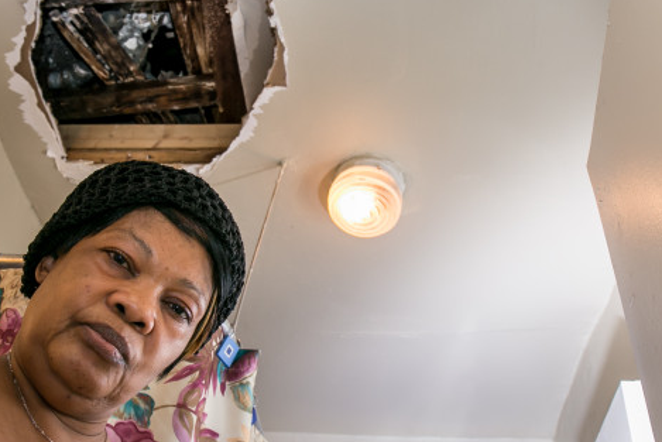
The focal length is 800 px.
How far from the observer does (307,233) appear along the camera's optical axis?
2.00m

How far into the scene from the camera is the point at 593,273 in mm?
2035

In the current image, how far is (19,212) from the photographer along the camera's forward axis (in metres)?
2.04

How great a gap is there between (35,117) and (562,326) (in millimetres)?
1463

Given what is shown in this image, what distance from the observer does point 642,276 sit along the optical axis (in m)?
1.04

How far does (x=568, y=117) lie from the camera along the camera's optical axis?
1.72 meters

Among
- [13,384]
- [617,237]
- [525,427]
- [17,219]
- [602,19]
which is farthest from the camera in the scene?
[525,427]

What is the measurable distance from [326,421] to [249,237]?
2.59ft

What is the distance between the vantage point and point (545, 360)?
2277 mm

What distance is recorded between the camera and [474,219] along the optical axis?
75.6 inches

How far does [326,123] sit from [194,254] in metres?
0.82

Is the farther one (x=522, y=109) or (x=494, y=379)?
(x=494, y=379)

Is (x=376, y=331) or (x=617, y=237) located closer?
(x=617, y=237)

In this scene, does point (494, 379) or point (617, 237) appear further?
point (494, 379)

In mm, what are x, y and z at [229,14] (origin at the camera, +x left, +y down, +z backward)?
(220, -446, -1704)

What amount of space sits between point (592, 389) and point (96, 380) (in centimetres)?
164

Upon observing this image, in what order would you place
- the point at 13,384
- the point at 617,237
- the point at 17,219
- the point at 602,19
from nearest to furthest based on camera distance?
the point at 13,384, the point at 617,237, the point at 602,19, the point at 17,219

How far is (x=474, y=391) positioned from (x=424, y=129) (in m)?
0.95

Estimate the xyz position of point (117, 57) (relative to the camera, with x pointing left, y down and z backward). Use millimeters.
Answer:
(485, -373, -1795)

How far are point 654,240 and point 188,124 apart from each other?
1.22 meters

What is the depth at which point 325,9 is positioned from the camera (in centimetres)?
160

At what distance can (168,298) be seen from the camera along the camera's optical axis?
990 mm

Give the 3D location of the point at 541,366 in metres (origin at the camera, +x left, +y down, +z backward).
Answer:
(-0.60, 0.41, -2.29)
